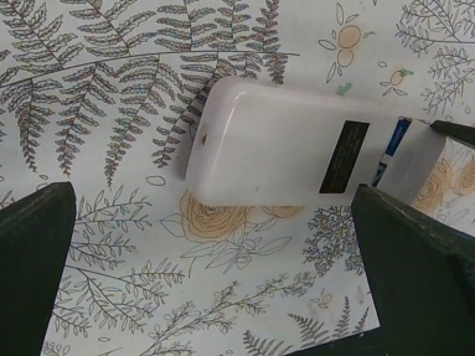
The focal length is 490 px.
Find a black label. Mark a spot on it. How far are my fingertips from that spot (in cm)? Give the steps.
Where the fingertips would meet: at (213, 196), depth ≈ 14.9 cm
Black label: at (354, 133), depth ≈ 22.5 cm
Forward = object depth − fingertip depth = 22.5 − 14.9 = 7.6 cm
Right of the fingertips ≈ 6.4 cm
Down from the fingertips ≈ -2.0 cm
Total distance = √(forward² + right² + down²) = √(7.6² + 6.4² + (-2.0)²) = 10.1 cm
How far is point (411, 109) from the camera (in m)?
0.265
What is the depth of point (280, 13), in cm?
20.4
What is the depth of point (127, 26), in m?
0.177
